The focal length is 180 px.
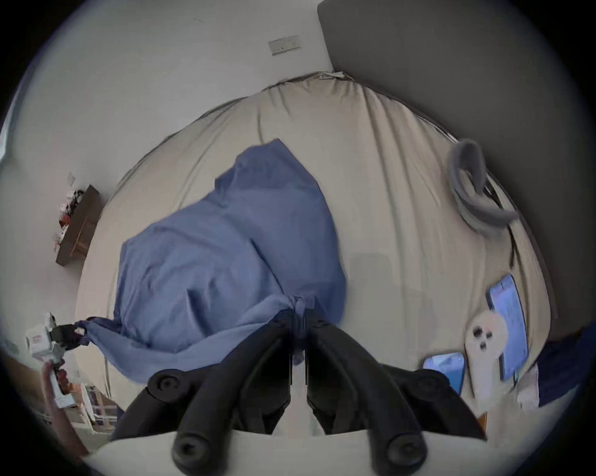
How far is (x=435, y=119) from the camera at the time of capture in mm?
353

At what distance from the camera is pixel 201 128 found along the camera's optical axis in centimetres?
82.6

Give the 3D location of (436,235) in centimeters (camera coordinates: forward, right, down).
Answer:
(22.7, 21.9, -0.5)

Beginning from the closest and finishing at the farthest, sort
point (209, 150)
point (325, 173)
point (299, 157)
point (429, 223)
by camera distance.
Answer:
point (429, 223), point (325, 173), point (299, 157), point (209, 150)

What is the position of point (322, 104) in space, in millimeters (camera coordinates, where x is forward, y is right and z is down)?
(562, 95, -518)

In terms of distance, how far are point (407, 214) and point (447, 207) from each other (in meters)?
0.087

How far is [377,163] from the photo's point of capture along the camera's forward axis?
1.079 ft

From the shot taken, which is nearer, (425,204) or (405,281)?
(405,281)

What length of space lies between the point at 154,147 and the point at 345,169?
1.539 metres

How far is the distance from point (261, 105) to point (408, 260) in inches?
36.38

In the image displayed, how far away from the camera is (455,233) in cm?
21.8

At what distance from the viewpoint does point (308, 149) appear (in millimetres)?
409

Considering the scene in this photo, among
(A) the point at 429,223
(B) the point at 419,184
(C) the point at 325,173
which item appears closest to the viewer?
(A) the point at 429,223

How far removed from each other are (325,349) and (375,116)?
60.0 cm

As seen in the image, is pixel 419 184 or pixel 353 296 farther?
pixel 419 184

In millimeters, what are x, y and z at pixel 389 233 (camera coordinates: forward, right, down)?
(252, 141, -7)

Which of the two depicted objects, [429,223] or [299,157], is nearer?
[429,223]

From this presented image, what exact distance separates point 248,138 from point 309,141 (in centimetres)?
24.7

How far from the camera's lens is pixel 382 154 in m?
0.339

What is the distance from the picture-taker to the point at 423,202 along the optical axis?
0.260 metres

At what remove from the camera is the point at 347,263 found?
0.249m

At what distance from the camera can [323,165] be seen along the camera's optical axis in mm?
363

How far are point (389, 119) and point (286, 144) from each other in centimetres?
31.8
